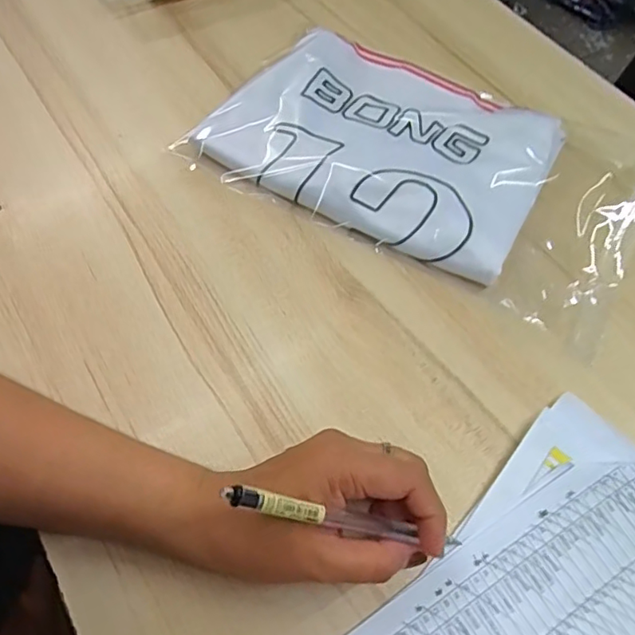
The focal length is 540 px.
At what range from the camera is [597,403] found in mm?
363

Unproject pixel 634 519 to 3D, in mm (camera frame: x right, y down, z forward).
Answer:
(184, 118, 317)

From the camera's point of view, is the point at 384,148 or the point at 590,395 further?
the point at 384,148

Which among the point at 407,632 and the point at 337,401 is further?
the point at 337,401

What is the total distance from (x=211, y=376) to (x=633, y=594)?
27.8 centimetres

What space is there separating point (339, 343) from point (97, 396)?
0.17 m

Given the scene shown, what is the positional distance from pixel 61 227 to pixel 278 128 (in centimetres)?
19.0

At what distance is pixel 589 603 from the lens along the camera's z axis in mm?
300

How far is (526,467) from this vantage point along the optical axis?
0.33 m

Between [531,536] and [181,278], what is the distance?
0.941 feet

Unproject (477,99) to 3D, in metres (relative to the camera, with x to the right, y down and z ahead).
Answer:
(0.141, -0.192, 0.480)

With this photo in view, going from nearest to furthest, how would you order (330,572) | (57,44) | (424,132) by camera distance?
1. (330,572)
2. (424,132)
3. (57,44)

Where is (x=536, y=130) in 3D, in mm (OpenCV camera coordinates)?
(181, -155, 451)

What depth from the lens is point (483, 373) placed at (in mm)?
374

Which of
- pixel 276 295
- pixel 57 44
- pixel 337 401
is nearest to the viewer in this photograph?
pixel 337 401

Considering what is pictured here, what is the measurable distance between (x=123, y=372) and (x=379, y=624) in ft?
0.72

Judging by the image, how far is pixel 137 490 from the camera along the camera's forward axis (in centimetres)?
26.7

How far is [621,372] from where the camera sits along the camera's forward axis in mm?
375

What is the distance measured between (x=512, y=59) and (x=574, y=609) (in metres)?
0.48

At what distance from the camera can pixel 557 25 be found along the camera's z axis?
6.451 feet

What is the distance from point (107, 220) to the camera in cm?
43.0

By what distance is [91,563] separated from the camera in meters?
0.30

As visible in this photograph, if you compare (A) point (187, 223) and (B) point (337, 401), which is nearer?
(B) point (337, 401)
